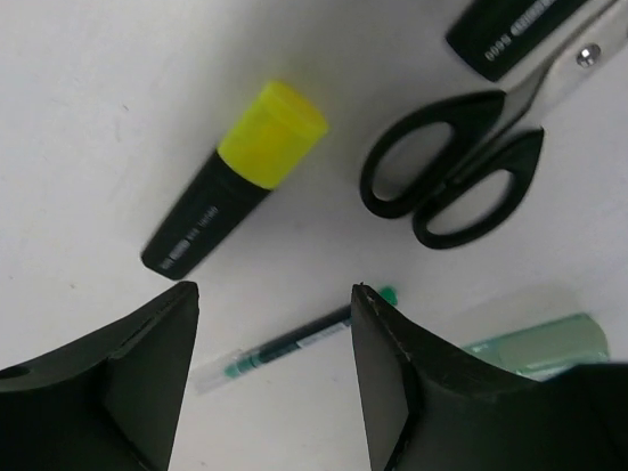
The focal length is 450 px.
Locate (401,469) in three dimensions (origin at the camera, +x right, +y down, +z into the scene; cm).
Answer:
(1.6, 4.3, 8.2)

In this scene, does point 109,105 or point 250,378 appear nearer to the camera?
point 109,105

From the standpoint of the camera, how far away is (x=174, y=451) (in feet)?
1.154

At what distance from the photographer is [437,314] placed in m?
0.239

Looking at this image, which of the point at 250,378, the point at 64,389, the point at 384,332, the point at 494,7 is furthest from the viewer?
the point at 250,378

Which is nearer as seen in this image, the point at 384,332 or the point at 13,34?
the point at 384,332

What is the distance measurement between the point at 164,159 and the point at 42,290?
11.5 centimetres

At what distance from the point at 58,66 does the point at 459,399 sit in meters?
0.166

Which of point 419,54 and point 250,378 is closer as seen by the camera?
point 419,54

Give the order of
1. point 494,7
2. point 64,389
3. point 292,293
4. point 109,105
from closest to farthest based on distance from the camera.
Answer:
point 64,389 → point 494,7 → point 109,105 → point 292,293

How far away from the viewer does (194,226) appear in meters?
0.183

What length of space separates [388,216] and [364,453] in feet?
0.793

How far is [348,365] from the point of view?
0.271m

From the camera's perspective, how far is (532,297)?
23.0 centimetres

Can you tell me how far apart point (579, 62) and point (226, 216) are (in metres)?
0.136

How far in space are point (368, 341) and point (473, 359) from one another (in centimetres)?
3.2

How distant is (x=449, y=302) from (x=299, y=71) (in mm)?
141

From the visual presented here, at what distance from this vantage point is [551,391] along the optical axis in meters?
0.040

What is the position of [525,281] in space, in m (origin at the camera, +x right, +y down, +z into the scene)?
(0.103, 0.022, 0.223)

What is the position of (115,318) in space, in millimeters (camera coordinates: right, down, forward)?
(-111, 47, 243)

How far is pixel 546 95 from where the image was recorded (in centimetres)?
16.1

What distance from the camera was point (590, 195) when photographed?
19.0cm

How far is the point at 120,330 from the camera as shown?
0.317 feet
